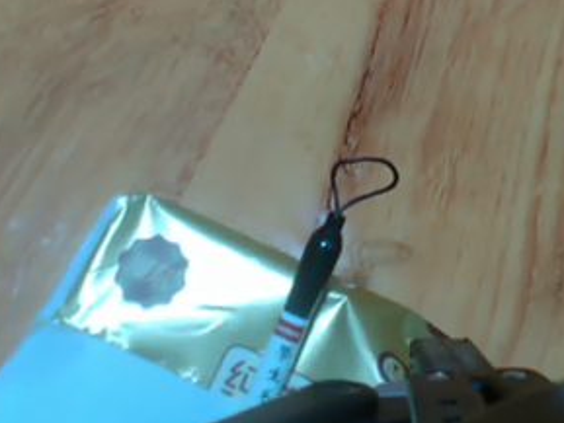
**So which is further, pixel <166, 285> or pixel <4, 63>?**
pixel <4, 63>

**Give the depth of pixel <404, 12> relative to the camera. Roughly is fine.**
31 centimeters

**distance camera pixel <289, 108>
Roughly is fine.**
30 centimeters

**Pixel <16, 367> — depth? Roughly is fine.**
23 centimeters

